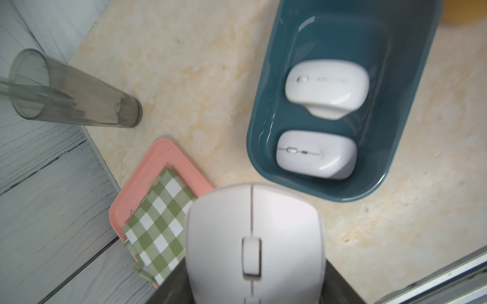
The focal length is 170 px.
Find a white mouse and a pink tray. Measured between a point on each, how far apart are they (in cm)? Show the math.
White mouse: at (256, 260), depth ≈ 6.1 cm
Pink tray: at (164, 154), depth ≈ 32.0 cm
Difference in the image plane ≈ 16.4 cm
Depth difference = 32.0 - 6.1 = 25.9 cm
Total distance = √(difference in the image plane² + depth difference²) = √(16.4² + 25.9²) = 30.7 cm
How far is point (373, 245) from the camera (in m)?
0.240
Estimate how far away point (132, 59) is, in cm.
33.6
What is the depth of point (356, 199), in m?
0.183
